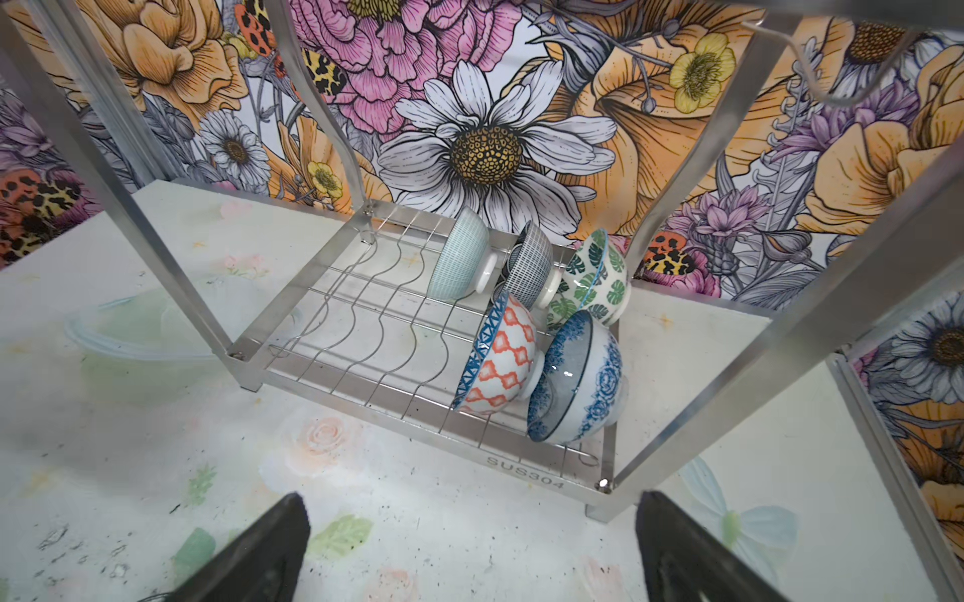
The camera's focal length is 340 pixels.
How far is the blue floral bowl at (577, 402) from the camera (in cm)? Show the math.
Actual size ~ 9.3 cm
Edges: (562, 443), (603, 326)
Size in pixels = sqrt((603 - 562)**2 + (443 - 326)**2) = 124 px
Depth = focal length * actual size / size in pixels = 340 * 9.3 / 124 = 25.5 cm
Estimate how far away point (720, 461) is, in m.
0.352
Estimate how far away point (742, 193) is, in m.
0.423
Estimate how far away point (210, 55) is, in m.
0.487
